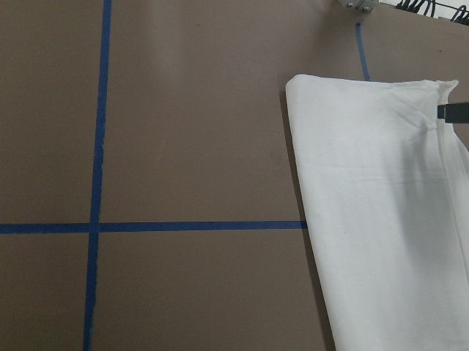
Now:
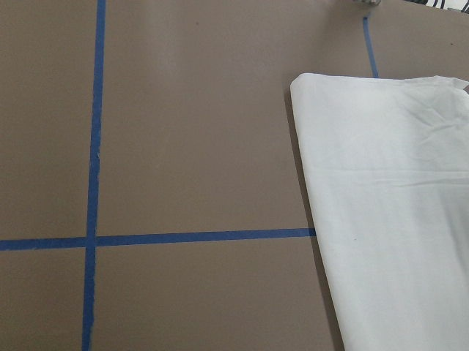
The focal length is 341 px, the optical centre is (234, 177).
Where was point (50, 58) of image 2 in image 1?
[58, 53]
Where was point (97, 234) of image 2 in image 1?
[100, 221]
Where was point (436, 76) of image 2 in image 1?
[424, 80]
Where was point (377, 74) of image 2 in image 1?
[368, 78]
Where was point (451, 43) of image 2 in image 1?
[440, 50]
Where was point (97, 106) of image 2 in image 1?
[102, 100]
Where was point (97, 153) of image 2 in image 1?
[101, 145]
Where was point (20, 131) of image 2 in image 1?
[28, 122]
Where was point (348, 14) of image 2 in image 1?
[342, 20]
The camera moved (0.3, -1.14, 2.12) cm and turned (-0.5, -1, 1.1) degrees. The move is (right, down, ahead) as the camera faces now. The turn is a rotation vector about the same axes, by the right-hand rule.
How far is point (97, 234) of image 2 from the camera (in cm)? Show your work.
Match in image 1: (100, 221)
Lens distortion: small
Corrected for the turn = (100, 221) rotated by (0.5, 1, -1.1) degrees = (108, 220)
Disparity in y = 220 - 234 = -14 px
Pixels from centre = 220 - 177 = 43 px
Depth = (focal length * move down - pixels from centre * move ahead) / disparity = (341 * (-1.14) - 43 * 2.12) / (-14) = (-388.74 - 91.16) / (-14) = -479.9 / (-14) = 34.3 cm
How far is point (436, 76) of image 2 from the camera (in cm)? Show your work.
Match in image 1: (424, 80)
Lens distortion: small
Corrected for the turn = (424, 80) rotated by (0.5, 1, -1.1) degrees = (430, 72)
Disparity in x = 430 - 436 = -6 px, too small to triangulate
Depth: about 54.9 cm
